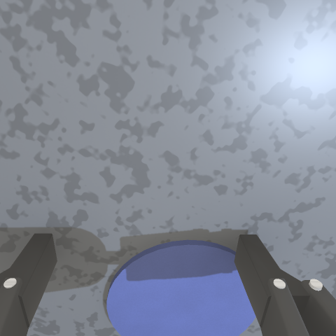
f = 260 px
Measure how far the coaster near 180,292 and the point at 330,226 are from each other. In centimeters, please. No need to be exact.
The vector from the coaster near 180,292 to the point at 330,226 has a length of 9 centimeters.
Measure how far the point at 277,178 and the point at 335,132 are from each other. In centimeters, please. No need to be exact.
The vector from the point at 277,178 to the point at 335,132 has a length of 3 centimeters.
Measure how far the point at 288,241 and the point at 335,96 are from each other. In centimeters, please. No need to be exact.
The vector from the point at 288,241 to the point at 335,96 has a length of 8 centimeters.
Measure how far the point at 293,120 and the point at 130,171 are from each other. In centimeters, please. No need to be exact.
The vector from the point at 293,120 to the point at 130,171 has a length of 8 centimeters.
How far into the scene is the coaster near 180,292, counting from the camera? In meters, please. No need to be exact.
The coaster near 180,292 appears at a camera distance of 0.16 meters.
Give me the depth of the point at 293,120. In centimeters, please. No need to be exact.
In camera coordinates, the point at 293,120 has a depth of 12 centimeters.
